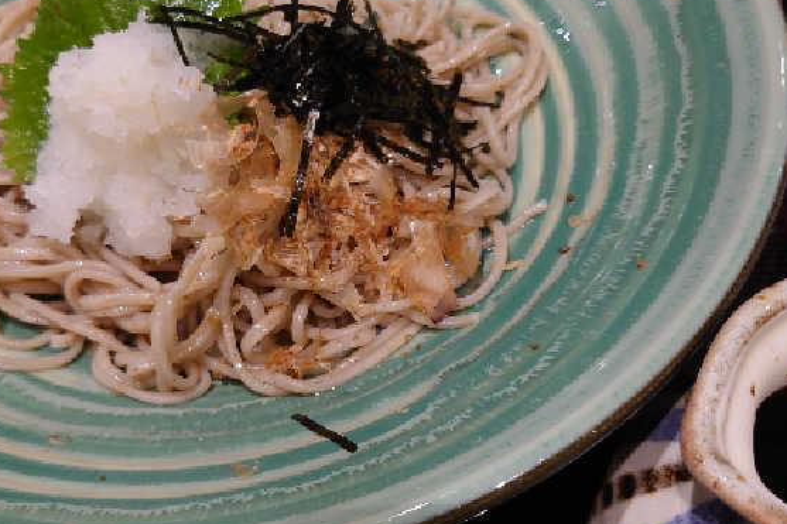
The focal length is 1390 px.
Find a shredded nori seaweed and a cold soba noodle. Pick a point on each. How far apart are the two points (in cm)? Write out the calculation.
Shredded nori seaweed: at (336, 82), depth ≈ 32.0 cm
Cold soba noodle: at (235, 228), depth ≈ 31.5 cm
Gap in the image plane ≈ 4.1 cm
Depth gap = 32.0 - 31.5 = 0.5 cm
Straight-line distance = sqrt(gap in the image plane^2 + depth gap^2) = sqrt(4.1^2 + 0.5^2) = 4.1 cm
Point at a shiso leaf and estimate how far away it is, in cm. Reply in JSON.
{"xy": [101, 4], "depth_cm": 33.9}
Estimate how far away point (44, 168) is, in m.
0.332
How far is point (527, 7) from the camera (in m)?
0.355
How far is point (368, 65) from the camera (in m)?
0.323
